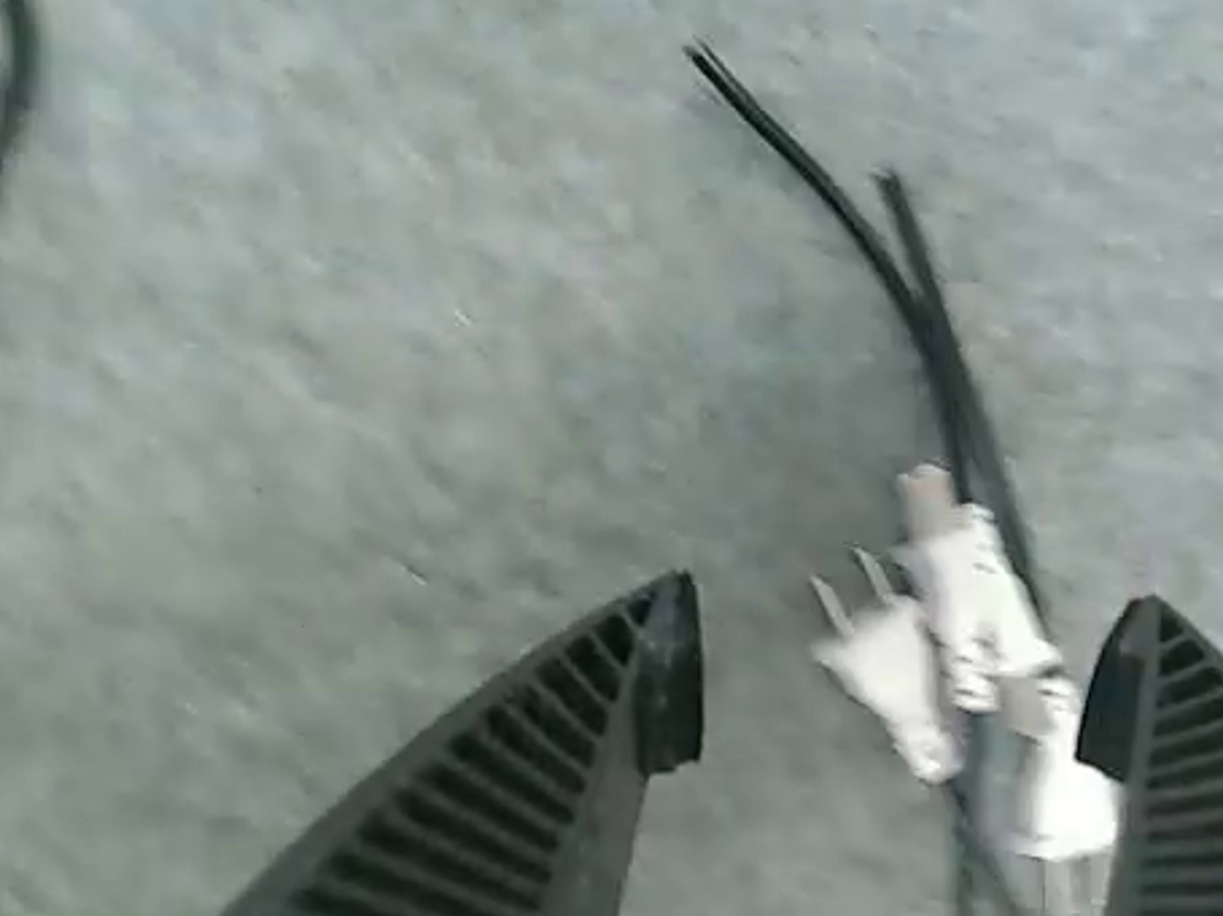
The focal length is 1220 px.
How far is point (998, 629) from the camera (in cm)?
27.6
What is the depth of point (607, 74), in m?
0.262
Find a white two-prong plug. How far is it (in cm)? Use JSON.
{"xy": [876, 653], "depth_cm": 26.9}
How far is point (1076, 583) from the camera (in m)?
0.290
